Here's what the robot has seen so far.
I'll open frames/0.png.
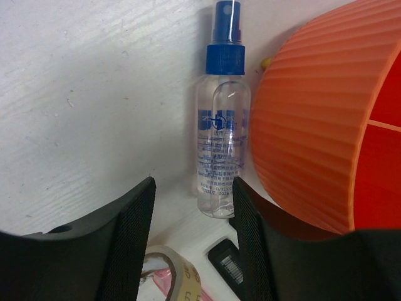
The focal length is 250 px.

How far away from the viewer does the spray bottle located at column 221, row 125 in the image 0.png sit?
About 0.140 m.

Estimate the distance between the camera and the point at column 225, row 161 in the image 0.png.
About 0.146 m.

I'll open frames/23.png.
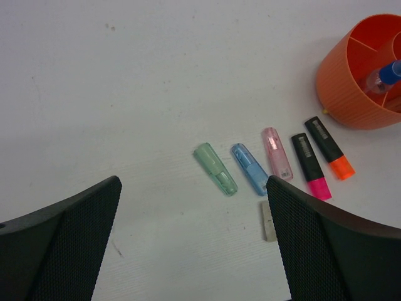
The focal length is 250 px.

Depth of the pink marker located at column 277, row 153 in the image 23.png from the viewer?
About 0.364 m.

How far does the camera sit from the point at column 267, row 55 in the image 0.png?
About 0.165 m.

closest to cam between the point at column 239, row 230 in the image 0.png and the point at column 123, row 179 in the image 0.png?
The point at column 239, row 230 in the image 0.png.

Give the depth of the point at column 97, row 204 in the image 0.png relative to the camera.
About 0.160 m.

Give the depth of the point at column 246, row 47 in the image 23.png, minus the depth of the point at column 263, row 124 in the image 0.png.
0.276 m.

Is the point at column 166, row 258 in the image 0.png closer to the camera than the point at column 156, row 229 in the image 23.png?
Yes.

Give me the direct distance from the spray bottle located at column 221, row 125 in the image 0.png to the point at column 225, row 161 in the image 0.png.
About 0.022 m.

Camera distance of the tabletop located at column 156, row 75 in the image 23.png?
About 0.383 m.

